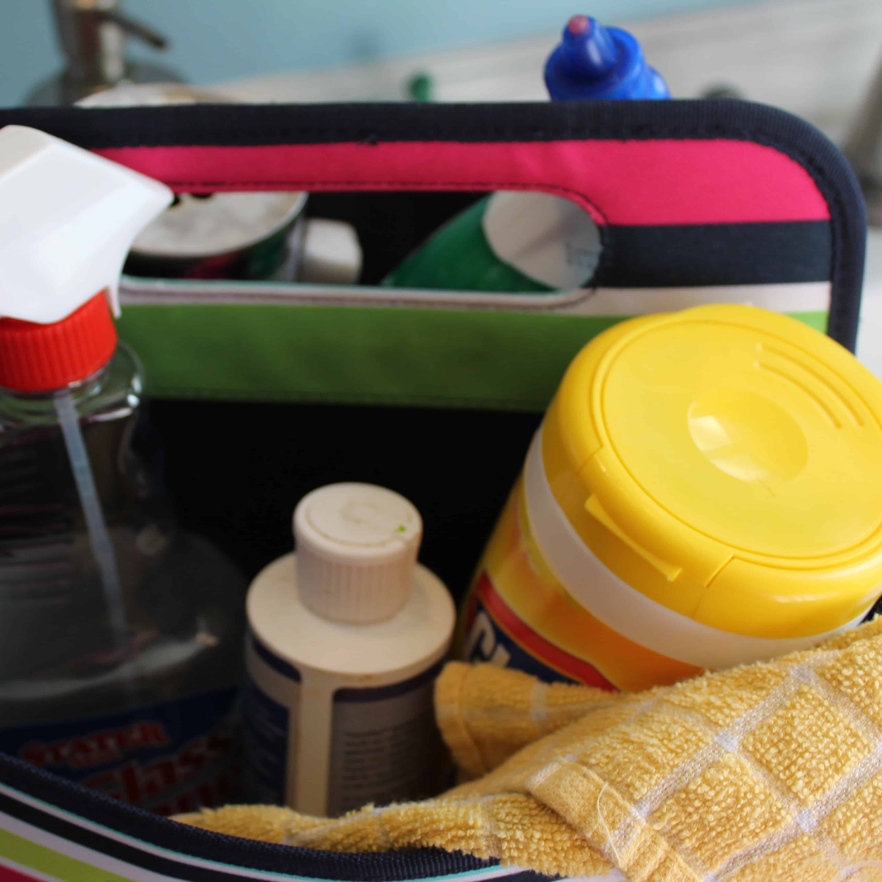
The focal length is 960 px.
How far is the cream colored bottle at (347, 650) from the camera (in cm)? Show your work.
Opposite edges: (353, 483), (340, 815)
Real span ≈ 10.8 cm
Apparent span = √((353 - 340)² + (815 - 483)²) = 332 px
Distance from the camera = focal length · real span / apparent span = 960 · 10.8 / 332 = 31.2 cm
